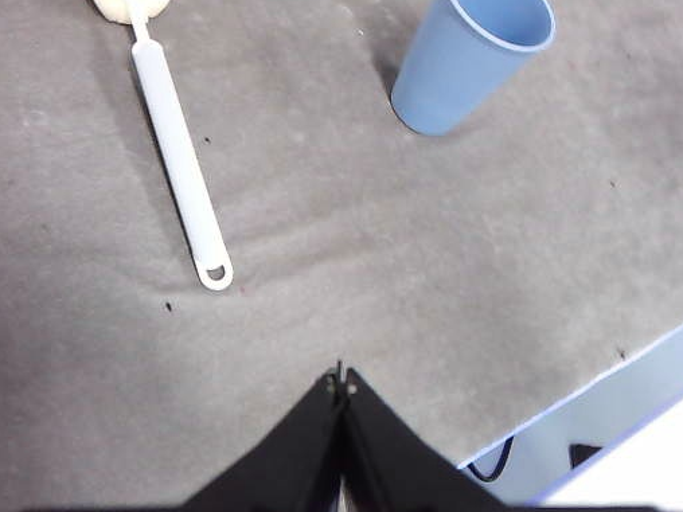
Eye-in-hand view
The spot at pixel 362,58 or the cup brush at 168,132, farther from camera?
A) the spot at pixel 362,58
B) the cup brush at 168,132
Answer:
A) the spot at pixel 362,58
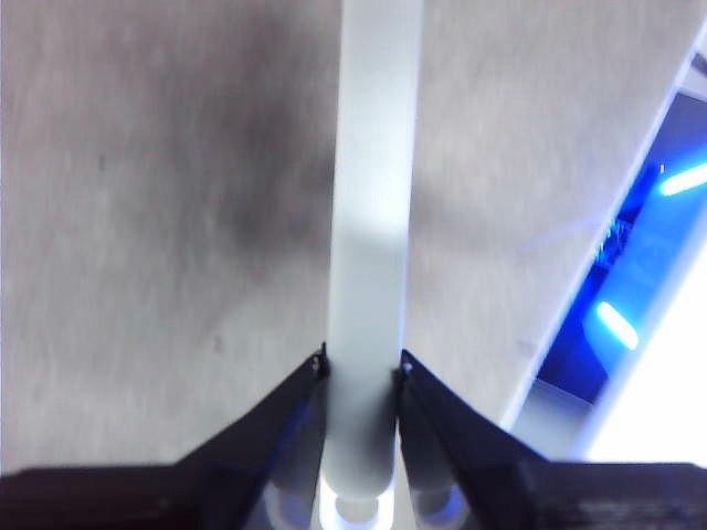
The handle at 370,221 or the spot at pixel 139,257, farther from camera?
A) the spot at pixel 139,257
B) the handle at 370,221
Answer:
A) the spot at pixel 139,257
